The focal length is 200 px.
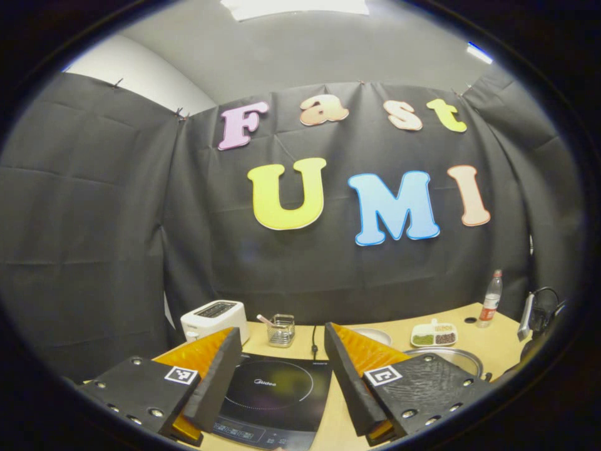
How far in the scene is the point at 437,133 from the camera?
74.0 cm

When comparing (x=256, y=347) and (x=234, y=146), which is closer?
(x=256, y=347)

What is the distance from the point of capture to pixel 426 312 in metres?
0.671

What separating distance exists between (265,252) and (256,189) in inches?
12.47

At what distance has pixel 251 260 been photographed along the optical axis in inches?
33.13

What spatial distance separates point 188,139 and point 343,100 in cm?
95.0

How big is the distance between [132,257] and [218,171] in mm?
647

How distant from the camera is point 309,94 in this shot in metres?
0.925

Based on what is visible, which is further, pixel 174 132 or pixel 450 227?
pixel 174 132

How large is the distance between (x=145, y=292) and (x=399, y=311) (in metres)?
1.151

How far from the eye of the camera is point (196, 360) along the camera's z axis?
3.23 inches

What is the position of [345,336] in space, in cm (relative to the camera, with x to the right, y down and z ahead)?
(3.5, 9.2, 12.3)

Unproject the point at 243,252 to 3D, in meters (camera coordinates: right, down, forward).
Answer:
(-0.252, 0.137, 0.849)

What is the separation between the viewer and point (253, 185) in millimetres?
868

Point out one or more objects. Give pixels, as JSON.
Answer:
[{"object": "induction cooktop", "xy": [275, 392]}]

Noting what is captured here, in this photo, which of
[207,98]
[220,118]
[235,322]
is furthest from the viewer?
[207,98]

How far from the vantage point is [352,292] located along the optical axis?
0.762m

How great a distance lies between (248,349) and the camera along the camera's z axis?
0.554 m
